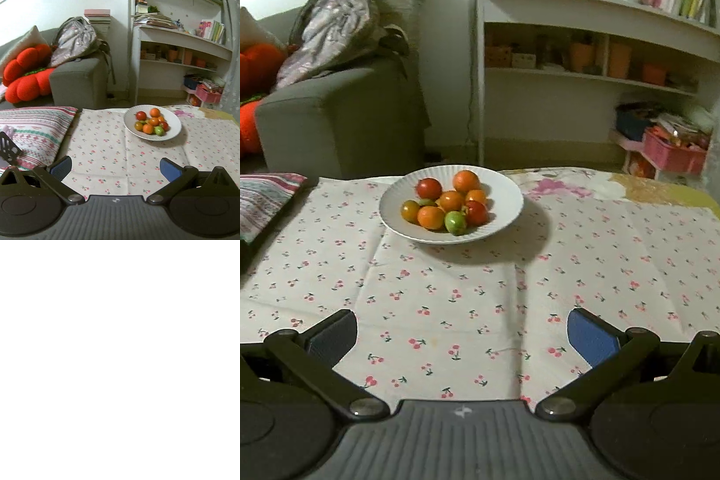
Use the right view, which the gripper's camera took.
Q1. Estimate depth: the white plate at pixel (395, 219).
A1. About 44.9 centimetres.

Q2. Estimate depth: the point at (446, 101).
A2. About 128.2 centimetres.

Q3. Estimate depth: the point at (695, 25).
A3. About 69.3 centimetres.

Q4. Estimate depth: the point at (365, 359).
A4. About 30.4 centimetres.

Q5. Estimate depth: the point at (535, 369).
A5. About 30.4 centimetres.

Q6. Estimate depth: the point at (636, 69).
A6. About 111.7 centimetres.

